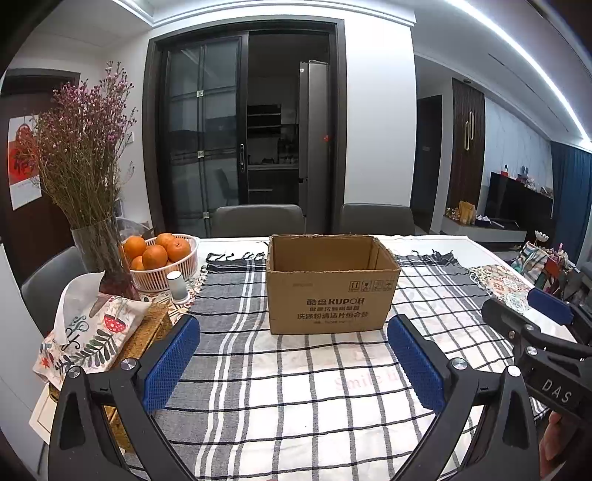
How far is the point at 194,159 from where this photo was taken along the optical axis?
1.55 metres

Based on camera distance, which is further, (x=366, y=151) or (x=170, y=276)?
(x=366, y=151)

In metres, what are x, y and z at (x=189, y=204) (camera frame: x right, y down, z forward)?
(-0.852, -0.391, 1.713)

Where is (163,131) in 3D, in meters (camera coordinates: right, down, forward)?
(-1.037, -0.956, 1.420)

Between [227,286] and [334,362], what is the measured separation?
13.20 inches

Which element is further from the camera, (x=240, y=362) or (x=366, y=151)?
(x=366, y=151)

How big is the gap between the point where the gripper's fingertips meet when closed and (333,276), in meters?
0.24

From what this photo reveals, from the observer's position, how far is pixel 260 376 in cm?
33.3

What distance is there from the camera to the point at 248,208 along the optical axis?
34.48 inches

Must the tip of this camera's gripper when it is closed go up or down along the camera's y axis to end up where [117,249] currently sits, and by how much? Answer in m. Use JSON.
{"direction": "up", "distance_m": 0.039}

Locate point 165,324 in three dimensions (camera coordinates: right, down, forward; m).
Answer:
(-0.214, 0.122, 0.325)

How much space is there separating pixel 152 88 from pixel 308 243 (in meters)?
1.83

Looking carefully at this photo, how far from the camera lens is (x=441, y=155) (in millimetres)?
2425

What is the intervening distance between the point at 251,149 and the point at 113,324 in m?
3.73

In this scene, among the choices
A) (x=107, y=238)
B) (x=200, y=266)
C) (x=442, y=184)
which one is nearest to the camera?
(x=107, y=238)

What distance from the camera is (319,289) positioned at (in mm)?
369

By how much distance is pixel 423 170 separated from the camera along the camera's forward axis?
2906 millimetres

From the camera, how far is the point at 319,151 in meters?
1.70

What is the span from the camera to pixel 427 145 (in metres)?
2.70

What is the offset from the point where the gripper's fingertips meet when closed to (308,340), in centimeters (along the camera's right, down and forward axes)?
(2.8, 13.6, 28.0)

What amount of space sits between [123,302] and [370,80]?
184.9cm

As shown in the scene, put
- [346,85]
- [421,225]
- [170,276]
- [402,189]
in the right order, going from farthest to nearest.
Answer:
1. [421,225]
2. [402,189]
3. [346,85]
4. [170,276]

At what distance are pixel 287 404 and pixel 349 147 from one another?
5.243 ft

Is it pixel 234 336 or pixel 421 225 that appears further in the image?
pixel 421 225

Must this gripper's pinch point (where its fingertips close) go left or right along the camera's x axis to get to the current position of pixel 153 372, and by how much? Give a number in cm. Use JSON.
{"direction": "left", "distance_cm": 5.2}

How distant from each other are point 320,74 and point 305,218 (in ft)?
4.15

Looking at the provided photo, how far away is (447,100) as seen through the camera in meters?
1.97
